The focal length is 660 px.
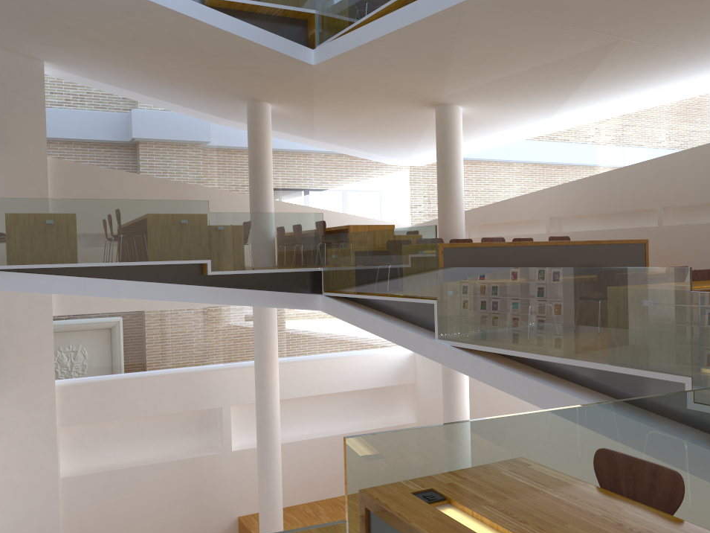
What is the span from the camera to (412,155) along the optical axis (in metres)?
14.5

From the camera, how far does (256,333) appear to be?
1162cm

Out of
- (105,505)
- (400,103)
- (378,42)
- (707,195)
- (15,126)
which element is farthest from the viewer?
(105,505)

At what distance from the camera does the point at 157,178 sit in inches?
495

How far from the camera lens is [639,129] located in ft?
31.4

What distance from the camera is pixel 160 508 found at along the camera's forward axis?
12592mm

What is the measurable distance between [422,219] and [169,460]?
7.34 meters

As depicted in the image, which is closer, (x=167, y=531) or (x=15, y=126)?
(x=15, y=126)

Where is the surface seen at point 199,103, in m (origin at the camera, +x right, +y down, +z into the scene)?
(-2.94, -3.09, 12.47)

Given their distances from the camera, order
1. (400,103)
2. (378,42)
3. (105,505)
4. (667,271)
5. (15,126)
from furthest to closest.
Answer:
1. (105,505)
2. (15,126)
3. (400,103)
4. (378,42)
5. (667,271)

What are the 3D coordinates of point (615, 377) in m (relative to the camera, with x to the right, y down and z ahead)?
(2.14, 0.90, 5.42)

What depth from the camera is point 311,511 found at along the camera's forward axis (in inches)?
529

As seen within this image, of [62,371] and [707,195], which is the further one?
[62,371]

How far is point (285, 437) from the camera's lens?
557 inches

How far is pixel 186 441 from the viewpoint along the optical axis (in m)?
13.2

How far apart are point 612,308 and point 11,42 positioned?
10.4 m

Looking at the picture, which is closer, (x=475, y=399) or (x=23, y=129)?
(x=23, y=129)

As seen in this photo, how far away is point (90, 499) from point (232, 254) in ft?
21.2

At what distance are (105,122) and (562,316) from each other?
987 cm

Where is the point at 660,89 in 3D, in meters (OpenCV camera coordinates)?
(4.17, -2.41, 9.05)

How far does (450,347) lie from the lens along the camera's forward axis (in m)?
6.81

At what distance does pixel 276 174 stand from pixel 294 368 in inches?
161

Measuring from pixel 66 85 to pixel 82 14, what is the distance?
338cm
